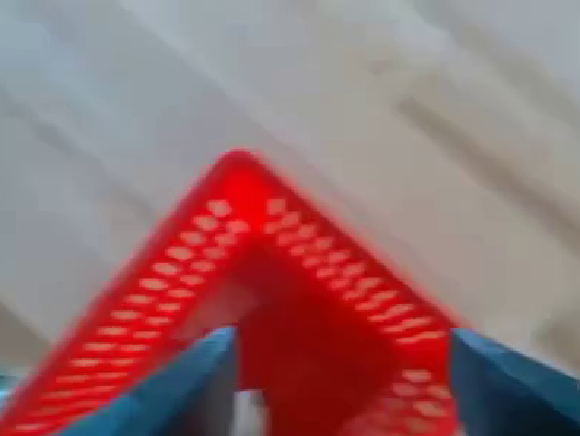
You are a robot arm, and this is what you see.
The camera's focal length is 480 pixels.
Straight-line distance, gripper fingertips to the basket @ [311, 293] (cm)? 9.5cm
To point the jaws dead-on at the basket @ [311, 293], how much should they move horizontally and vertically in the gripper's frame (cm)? 0.6cm to the left; 2.7cm down
